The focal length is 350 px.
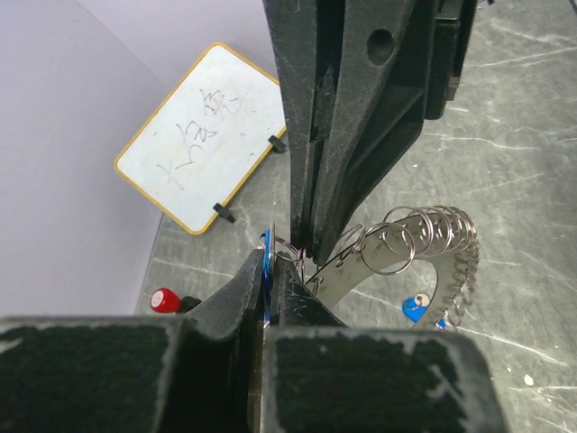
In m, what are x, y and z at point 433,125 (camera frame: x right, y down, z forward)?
(0.198, -0.126, 0.477)

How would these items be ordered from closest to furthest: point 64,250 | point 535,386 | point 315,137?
point 315,137
point 535,386
point 64,250

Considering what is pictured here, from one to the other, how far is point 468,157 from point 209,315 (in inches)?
17.01

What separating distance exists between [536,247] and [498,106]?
0.19 metres

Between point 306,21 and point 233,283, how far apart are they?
0.08 m

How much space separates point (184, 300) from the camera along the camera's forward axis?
21.01 inches

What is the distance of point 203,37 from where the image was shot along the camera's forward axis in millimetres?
683

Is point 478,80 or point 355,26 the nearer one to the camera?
point 355,26

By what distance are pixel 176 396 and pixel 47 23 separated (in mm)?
761

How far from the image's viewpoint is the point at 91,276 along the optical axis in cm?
60.3

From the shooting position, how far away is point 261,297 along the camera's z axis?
109 millimetres

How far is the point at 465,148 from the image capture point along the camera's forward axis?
1.430 ft

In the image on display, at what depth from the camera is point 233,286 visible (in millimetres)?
104

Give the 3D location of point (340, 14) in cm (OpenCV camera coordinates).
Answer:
(1.6, -6.2, 10.7)

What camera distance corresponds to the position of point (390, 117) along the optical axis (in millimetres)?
136

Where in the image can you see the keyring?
[441,248]

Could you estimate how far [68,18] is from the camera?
0.62 metres

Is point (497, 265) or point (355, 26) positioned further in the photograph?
point (497, 265)
